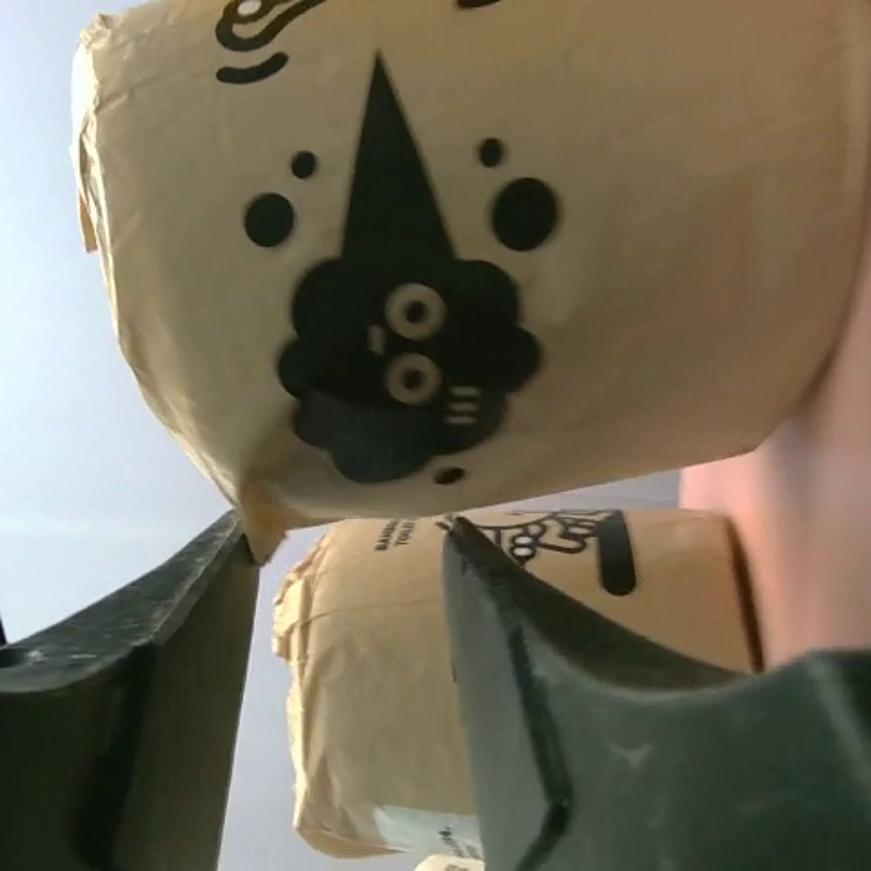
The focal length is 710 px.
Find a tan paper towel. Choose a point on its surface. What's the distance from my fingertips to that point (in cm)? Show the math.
Where the fingertips would meet: at (348, 530), depth ≈ 14.9 cm
Tan paper towel: at (445, 254), depth ≈ 10.5 cm
Forward = object depth − fingertip depth = 10.5 − 14.9 = -4.4 cm
Right of the fingertips ≈ 1.5 cm
Down from the fingertips ≈ -4.6 cm
Total distance = √(forward² + right² + down²) = √((-4.4)² + 1.5² + (-4.6)²) = 6.5 cm
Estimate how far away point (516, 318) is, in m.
0.109
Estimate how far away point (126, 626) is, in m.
0.085
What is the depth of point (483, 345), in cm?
11.1
